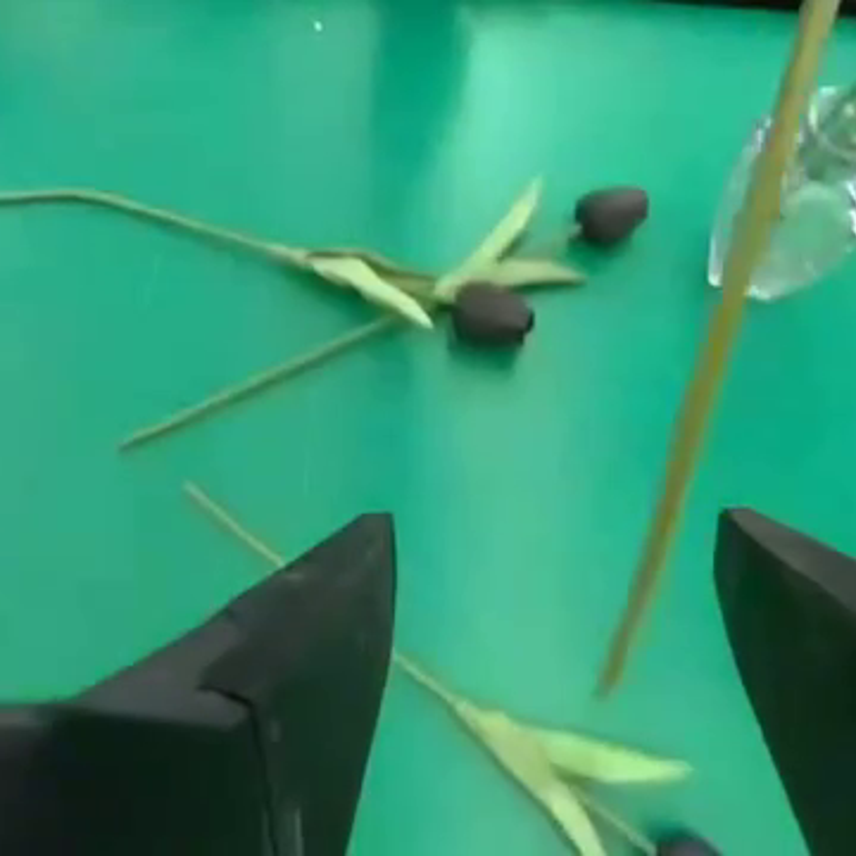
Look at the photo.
- Determine the left-right offset of the leaf at [341, 269] from the fingertips.
- 9.1 cm to the left to line up with the leaf at [341, 269].
- Is the dark bud at [614, 205] leftwards compared to the claw?
- no
- Estimate the vertical offset, in the end effector's frame, from the end-effector axis to the dark bud at [614, 205].
- About 1.5 cm up.
- By how much should the gripper move forward to bring its tips level with the dark bud at [614, 205]?
- I'd say 41.2 cm.
- 91 cm forward along the gripper axis — would that still leave it short of the leaf at [341, 269]?
- no
